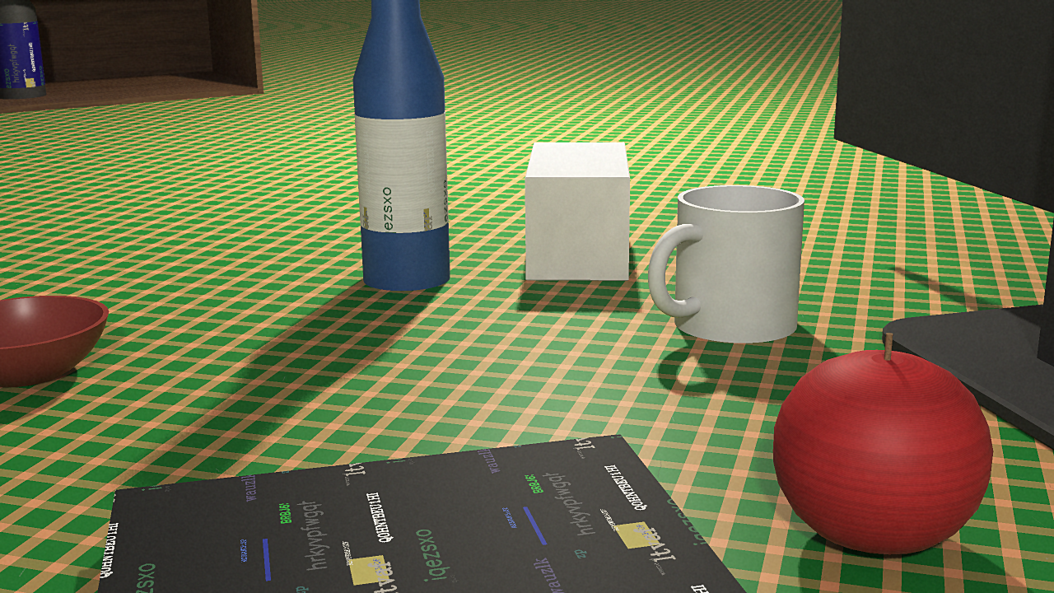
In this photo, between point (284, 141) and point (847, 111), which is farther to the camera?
point (284, 141)

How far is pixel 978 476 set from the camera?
0.443 m

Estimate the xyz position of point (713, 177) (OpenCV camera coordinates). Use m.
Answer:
(0.178, -0.114, 1.162)

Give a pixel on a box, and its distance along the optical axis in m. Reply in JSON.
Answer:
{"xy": [577, 212], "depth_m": 0.819}

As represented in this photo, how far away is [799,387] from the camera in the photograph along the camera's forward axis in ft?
1.543

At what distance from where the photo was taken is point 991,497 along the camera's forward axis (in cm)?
51.7

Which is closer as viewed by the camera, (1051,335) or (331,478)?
(331,478)

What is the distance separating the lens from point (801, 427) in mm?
455

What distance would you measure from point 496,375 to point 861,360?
0.808 feet

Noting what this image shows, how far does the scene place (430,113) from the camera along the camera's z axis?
0.790 m

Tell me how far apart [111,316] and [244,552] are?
376 mm

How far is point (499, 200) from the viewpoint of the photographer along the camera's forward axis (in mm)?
1076

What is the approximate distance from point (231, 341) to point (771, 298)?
31.8cm

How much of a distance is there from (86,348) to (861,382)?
16.38 inches

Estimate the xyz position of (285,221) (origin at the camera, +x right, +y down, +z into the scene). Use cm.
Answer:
(-20.0, -6.2, 100.7)

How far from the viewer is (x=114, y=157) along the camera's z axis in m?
1.293

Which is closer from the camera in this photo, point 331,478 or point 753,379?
point 331,478

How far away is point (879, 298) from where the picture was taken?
2.585 feet
